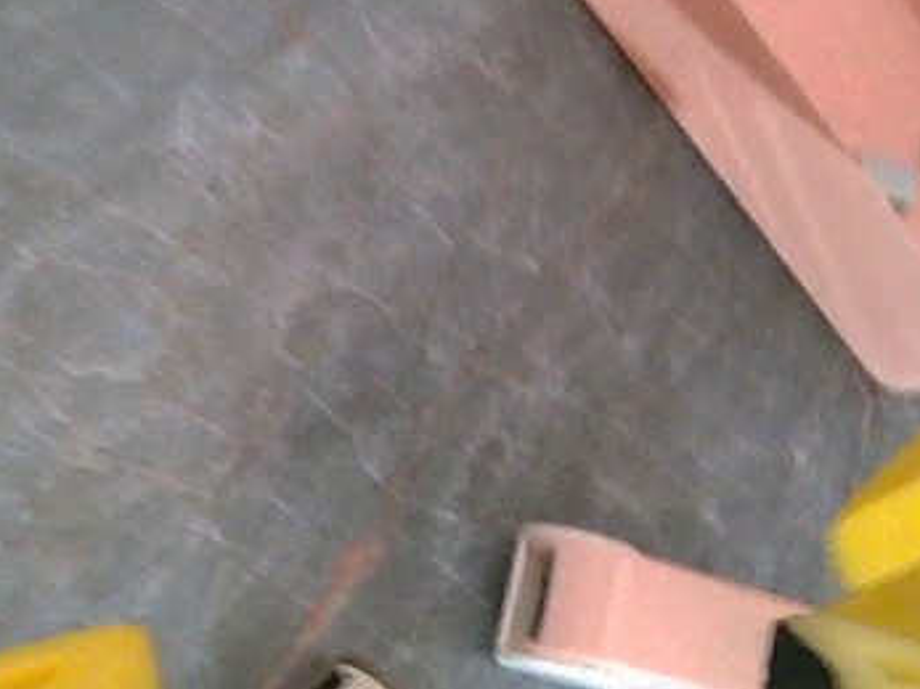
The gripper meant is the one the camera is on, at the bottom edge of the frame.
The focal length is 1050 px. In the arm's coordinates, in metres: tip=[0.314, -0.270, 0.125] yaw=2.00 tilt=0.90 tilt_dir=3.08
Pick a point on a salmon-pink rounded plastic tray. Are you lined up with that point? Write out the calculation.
Salmon-pink rounded plastic tray: at (873, 19)
Going straight down, the gripper lands at: (154, 652)
Error right in the picture ≈ 0.209 m
Error up in the picture ≈ 0.185 m
Picture right, in the arm's axes = (cos(yaw), sin(yaw)) = (cos(2.00), sin(2.00)) = (-0.416, 0.909)
Picture up, in the arm's axes = (-sin(yaw), cos(yaw)) = (-0.909, -0.416)
Move = error right * picture right + error up * picture up = 0.209 * (-0.416, 0.909) + 0.185 * (-0.909, -0.416) = (-0.255, 0.113) m
Target = tip + move = (0.314, -0.270) + (-0.255, 0.113) = (0.059, -0.157) m
Length of the move = sqrt((-0.255)^2 + 0.113^2) = 0.279 m
Lined up (within 0.02 m)? 0.279 >= 0.02, so no
